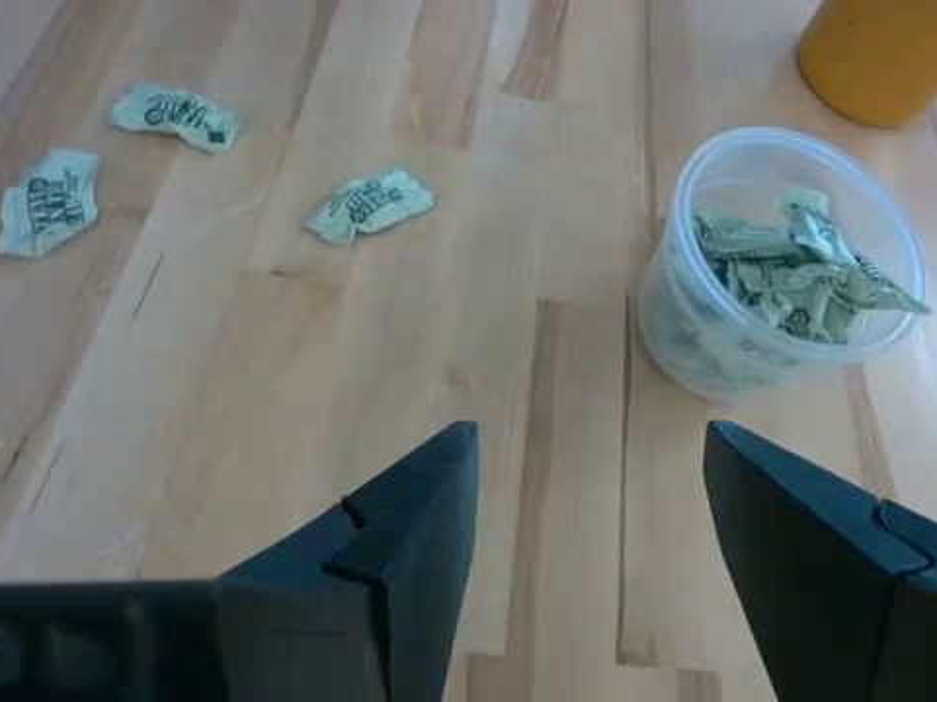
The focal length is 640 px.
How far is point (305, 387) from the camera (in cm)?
26.0
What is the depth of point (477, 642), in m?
0.23
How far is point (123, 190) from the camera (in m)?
0.28
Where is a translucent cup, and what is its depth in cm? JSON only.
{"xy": [717, 348], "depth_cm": 24.9}
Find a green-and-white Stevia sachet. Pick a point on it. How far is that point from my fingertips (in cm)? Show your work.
Where the fingertips would meet: at (608, 455), depth ≈ 10.9 cm
Green-and-white Stevia sachet: at (379, 201), depth ≈ 29.9 cm
Forward = object depth − fingertip depth = 29.9 − 10.9 = 19.0 cm
Right of the fingertips ≈ -8.9 cm
Down from the fingertips ≈ -8.7 cm
Total distance = √(forward² + right² + down²) = √(19.0² + (-8.9)² + (-8.7)²) = 22.7 cm
